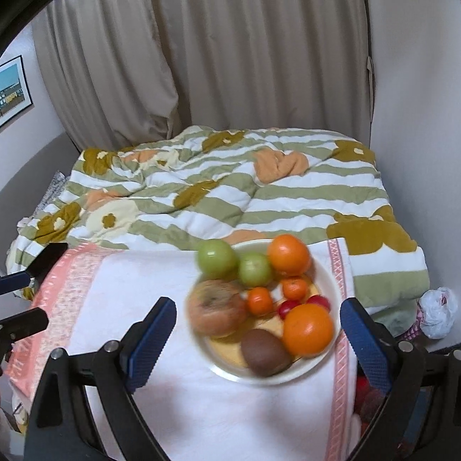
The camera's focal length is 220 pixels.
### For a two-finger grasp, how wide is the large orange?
4.8 cm

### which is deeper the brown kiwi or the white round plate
the white round plate

